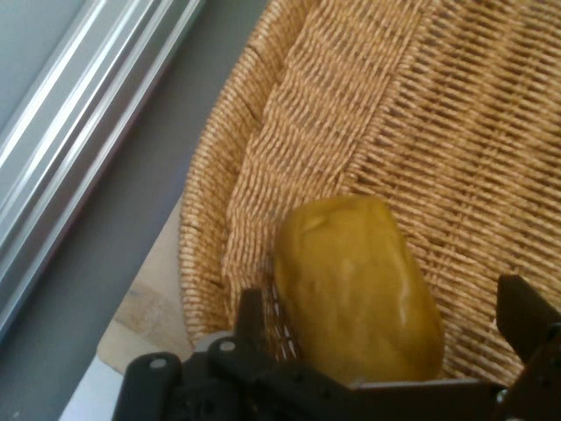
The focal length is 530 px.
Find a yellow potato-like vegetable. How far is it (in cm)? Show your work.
Pixel: (357, 300)
Opposite edges: (290, 321), (419, 271)
Size in pixels = sqrt((419 - 290)**2 + (321 - 271)**2) = 138 px
Actual size ~ 5.3 cm
Depth = focal length * actual size / size in pixels = 530 * 5.3 / 138 = 20.4 cm
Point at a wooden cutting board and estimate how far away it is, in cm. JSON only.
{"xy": [146, 324], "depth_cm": 27.3}
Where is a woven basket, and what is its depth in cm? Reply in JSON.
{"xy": [422, 104], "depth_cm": 26.6}
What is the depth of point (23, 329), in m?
0.439
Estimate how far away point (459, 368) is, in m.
0.229
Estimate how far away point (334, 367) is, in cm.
19.5
